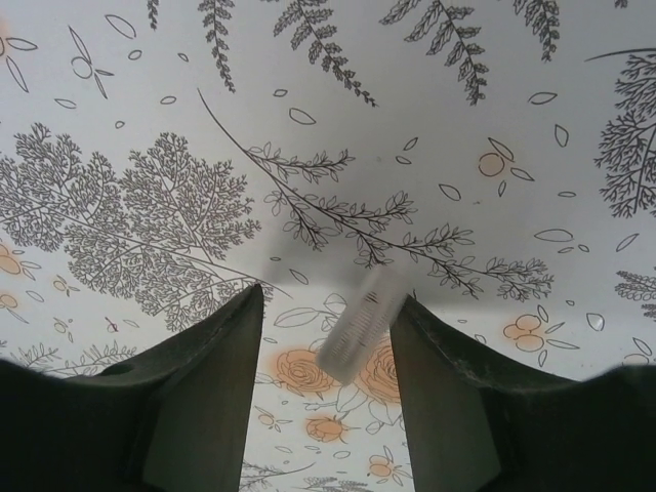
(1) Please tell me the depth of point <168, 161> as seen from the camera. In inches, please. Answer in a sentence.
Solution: The camera is separated from point <168, 161> by 5.5 in.
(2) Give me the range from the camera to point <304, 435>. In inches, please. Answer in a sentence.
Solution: Looking through the camera, point <304, 435> is about 7.9 in away.
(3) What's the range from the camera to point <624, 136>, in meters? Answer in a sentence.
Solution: The distance between the lens and point <624, 136> is 0.110 m.
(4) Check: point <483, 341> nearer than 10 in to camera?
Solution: yes
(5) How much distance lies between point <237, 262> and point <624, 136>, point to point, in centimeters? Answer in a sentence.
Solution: The distance separating point <237, 262> and point <624, 136> is roughly 13.0 cm.
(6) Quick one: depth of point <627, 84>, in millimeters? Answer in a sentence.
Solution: The camera is separated from point <627, 84> by 104 mm.
